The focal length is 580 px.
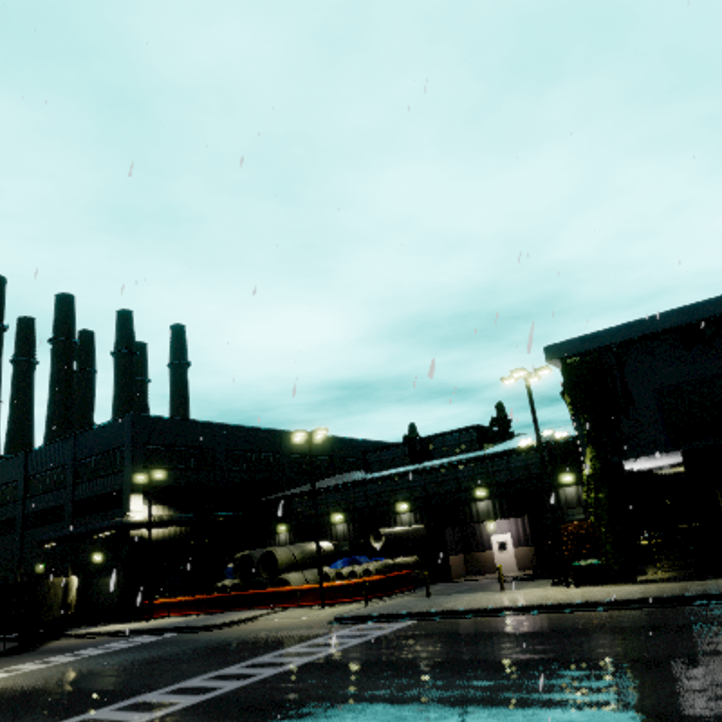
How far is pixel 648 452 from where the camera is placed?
917 inches

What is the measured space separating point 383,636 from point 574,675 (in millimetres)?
10146

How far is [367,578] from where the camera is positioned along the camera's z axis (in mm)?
32681

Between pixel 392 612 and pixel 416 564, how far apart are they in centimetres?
1439

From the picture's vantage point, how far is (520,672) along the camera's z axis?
1283cm

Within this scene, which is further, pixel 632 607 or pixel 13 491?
pixel 13 491

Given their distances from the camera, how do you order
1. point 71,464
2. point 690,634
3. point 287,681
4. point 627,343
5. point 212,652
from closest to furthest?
point 690,634
point 287,681
point 212,652
point 627,343
point 71,464

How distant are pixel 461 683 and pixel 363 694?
2.25 m

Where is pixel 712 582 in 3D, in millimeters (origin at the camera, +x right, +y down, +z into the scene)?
(12943, 8217, 20047)

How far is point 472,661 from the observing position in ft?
48.0

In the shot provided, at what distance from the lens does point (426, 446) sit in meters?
44.2

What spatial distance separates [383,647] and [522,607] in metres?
5.91

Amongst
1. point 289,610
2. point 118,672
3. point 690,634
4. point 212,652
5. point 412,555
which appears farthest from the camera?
point 412,555

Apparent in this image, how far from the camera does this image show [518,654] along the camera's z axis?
14632 millimetres

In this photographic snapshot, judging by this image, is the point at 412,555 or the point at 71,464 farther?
the point at 71,464

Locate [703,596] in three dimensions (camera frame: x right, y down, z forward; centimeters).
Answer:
(1110, 770, 1766)

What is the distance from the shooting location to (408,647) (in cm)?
1793

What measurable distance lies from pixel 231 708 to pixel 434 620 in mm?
11105

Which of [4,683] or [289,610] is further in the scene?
[289,610]

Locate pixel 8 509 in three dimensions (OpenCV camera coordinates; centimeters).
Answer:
(-3179, 1386, 5540)

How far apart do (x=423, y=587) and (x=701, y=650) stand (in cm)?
2597

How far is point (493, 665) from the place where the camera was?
547 inches

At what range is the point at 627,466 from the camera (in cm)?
2758
